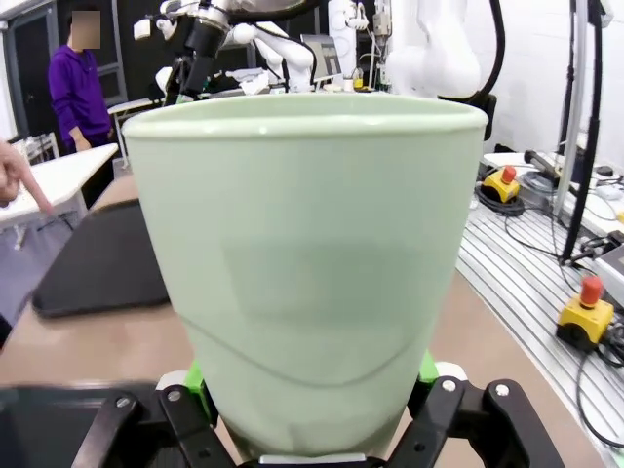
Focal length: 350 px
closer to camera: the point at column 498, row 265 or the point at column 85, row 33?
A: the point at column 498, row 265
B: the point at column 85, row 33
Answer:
A: the point at column 498, row 265
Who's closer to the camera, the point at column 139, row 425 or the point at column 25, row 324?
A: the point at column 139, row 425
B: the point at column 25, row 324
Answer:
A: the point at column 139, row 425
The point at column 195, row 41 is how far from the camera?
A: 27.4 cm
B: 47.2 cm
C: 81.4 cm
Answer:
B: 47.2 cm
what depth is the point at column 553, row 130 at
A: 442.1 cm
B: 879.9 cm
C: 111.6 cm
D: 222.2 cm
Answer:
D: 222.2 cm
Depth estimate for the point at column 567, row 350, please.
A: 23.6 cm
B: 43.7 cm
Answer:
B: 43.7 cm
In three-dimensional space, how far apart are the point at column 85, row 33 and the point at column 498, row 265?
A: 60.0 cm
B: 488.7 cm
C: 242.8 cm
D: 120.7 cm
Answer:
C: 242.8 cm
